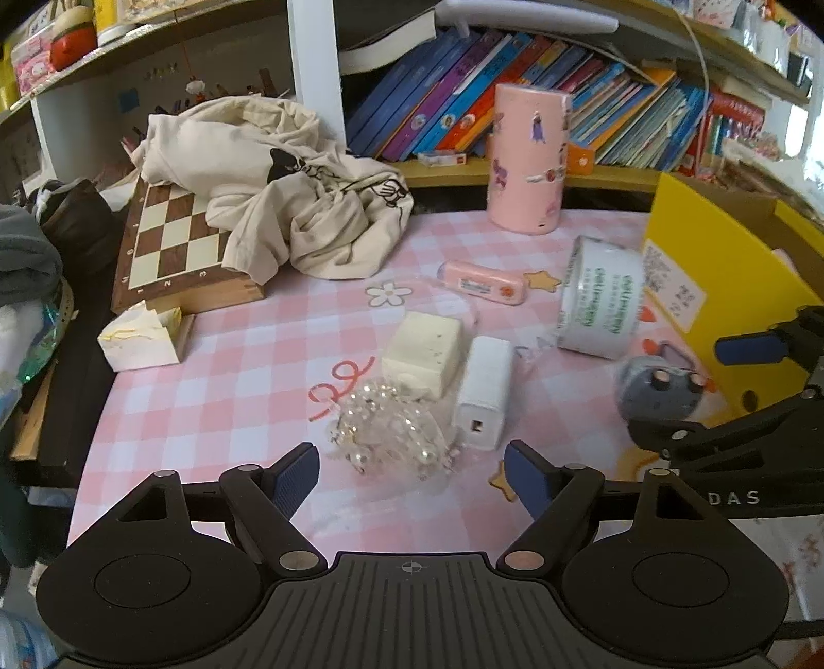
**Question:** Suppose a haze effect is added that grows stronger toward the top of the picture; which of the paper wedge at (139,339) or the bookshelf at (442,174) looks hazier?
**Answer:** The bookshelf.

**Question:** In image pixels, stepping by dx = x of the cream block at (424,345) minus x of the paper wedge at (139,339) moves you which way, right or left?
**Answer:** Right.

**Question:** Cropping in from just one edge, from which edge, top or bottom, would the pink cylinder at (531,159) survive longer than the white charger at (485,393)?
**Answer:** Bottom.

